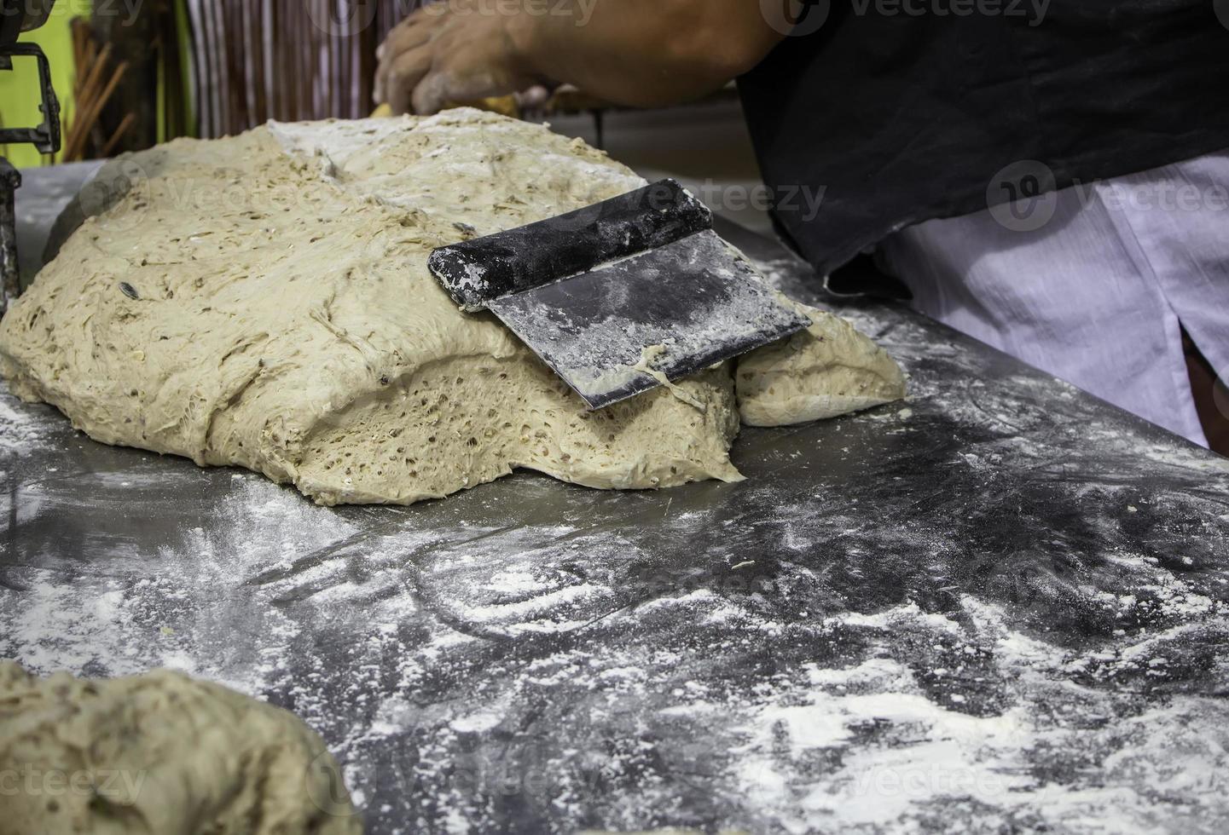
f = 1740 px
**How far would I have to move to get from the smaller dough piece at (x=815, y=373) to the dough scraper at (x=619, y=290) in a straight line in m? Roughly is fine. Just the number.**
0.10

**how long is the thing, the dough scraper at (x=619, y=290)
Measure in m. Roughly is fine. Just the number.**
0.16

